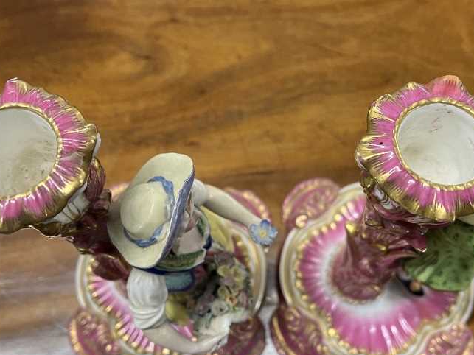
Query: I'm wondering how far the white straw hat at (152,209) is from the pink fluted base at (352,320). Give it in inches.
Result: About 7.1 inches.
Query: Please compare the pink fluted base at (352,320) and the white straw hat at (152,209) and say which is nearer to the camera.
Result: The white straw hat is closer.
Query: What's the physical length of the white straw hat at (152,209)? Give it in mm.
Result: 48 millimeters, roughly.
